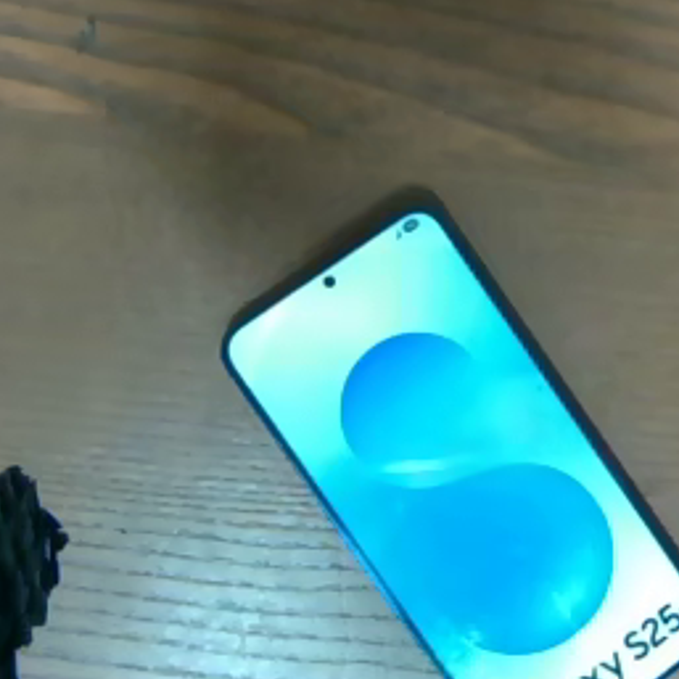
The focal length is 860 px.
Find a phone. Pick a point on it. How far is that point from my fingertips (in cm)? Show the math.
Where the fingertips would meet: at (442, 547), depth ≈ 9.5 cm
Phone: at (394, 373), depth ≈ 24.6 cm
Ahead = object depth - fingertip depth = 24.6 - 9.5 = 15.1 cm
Right of the fingertips ≈ -1.5 cm
Down from the fingertips ≈ 0.4 cm
Total distance = sqrt(ahead^2 + right^2 + down^2) = sqrt(15.1^2 + (-1.5)^2 + 0.4^2) = 15.2 cm
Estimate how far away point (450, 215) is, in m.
0.260
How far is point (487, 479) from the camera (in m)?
0.247
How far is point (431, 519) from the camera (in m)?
0.245
